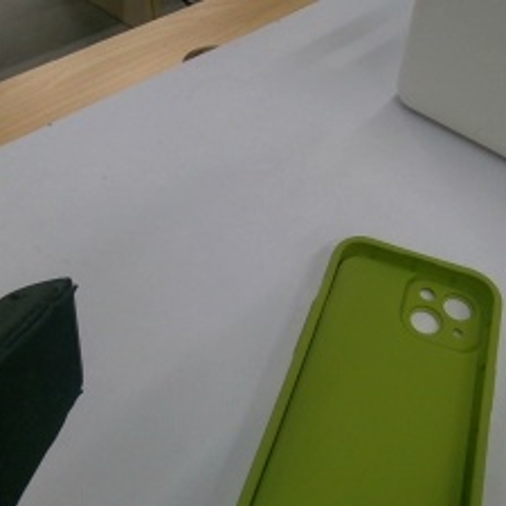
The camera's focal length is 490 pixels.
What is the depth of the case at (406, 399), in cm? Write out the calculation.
Physical size ~ 7.9 cm
Edges: (283, 386), (491, 408)
Size in the image = sqrt((491 - 283)**2 + (408 - 386)**2) = 209 px
Distance from the camera = focal length * physical size / size in the image = 490 * 7.9 / 209 = 18.5 cm
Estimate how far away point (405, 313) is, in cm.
21.7
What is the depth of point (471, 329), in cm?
21.3
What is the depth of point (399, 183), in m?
0.27
